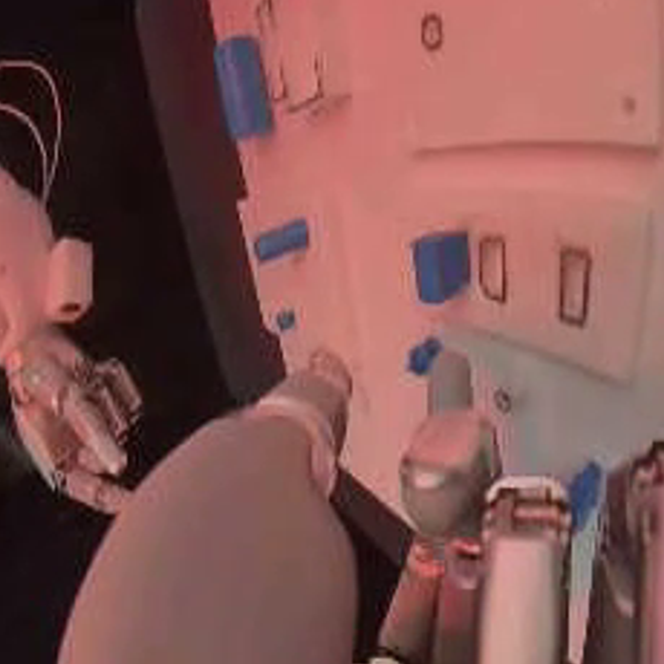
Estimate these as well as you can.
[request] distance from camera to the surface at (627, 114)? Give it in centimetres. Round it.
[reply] approximately 10 cm
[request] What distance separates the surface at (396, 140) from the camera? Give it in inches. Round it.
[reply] approximately 7 in
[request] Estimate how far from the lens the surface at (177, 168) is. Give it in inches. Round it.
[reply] approximately 20 in
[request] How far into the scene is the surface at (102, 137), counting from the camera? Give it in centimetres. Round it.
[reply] approximately 55 cm
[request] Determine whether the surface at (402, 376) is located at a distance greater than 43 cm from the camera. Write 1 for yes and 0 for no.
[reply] 0
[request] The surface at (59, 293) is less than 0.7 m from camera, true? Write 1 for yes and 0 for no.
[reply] 1
